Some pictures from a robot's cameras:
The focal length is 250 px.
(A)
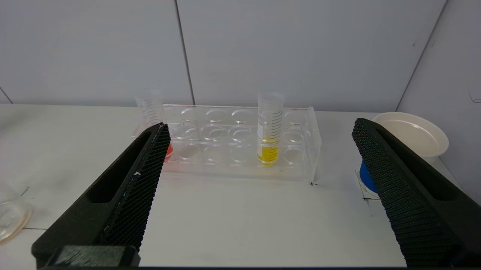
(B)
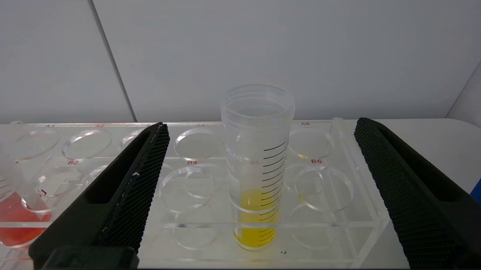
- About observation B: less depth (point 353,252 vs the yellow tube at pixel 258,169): the yellow tube at pixel 258,169
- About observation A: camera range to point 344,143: 394 millimetres
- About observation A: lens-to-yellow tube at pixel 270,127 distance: 288 millimetres
